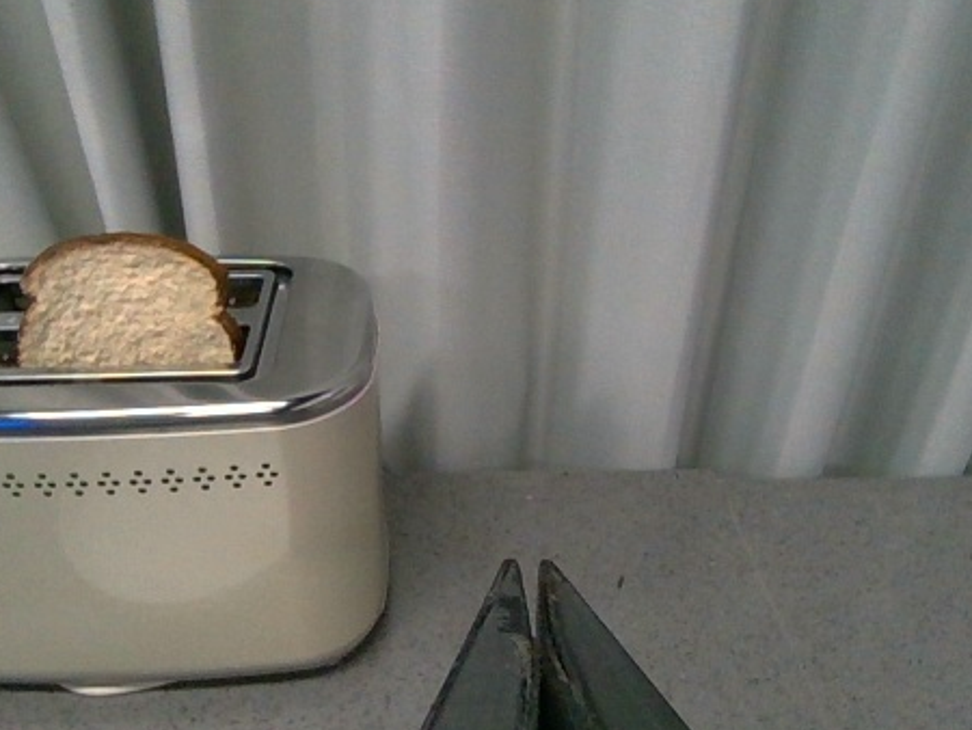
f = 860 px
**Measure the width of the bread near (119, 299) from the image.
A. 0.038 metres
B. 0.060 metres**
B. 0.060 metres

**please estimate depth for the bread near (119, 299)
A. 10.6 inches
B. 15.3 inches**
B. 15.3 inches

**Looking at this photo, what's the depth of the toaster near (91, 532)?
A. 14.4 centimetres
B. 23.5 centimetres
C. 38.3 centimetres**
C. 38.3 centimetres

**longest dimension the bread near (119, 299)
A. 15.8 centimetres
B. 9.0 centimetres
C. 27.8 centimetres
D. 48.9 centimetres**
B. 9.0 centimetres

